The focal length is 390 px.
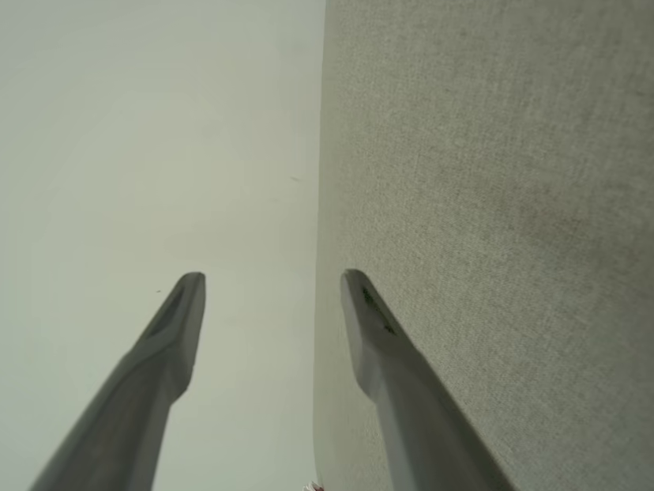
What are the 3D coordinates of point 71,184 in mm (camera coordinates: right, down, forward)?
(-376, -90, 532)

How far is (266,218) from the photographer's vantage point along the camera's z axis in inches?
24.79

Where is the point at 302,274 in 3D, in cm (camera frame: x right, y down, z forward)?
(-4.6, 5.3, 70.1)

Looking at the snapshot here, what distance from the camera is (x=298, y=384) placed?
84.5 cm

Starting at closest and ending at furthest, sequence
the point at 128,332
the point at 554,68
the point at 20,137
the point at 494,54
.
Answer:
the point at 554,68 < the point at 494,54 < the point at 20,137 < the point at 128,332

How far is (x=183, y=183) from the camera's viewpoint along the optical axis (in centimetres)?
56.8

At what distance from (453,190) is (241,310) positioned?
0.595 m

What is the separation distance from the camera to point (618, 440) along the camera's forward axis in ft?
0.401

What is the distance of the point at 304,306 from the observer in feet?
2.416

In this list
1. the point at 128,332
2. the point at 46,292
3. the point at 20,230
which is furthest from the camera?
the point at 128,332

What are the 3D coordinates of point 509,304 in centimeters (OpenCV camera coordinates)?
(6.9, 2.2, 15.5)

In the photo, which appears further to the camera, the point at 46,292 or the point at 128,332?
the point at 128,332

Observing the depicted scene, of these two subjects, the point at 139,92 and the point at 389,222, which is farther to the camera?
the point at 139,92

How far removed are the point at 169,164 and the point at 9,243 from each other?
0.955 ft

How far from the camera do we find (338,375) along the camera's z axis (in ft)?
1.266

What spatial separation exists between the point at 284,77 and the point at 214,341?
492 mm

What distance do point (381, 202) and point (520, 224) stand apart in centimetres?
10.7

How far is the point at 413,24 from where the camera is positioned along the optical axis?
0.191 meters

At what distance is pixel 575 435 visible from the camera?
0.136 meters

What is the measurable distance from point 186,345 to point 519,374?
0.416 ft

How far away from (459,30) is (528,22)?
0.119ft

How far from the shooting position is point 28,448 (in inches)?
30.89

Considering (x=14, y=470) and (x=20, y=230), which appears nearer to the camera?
(x=20, y=230)
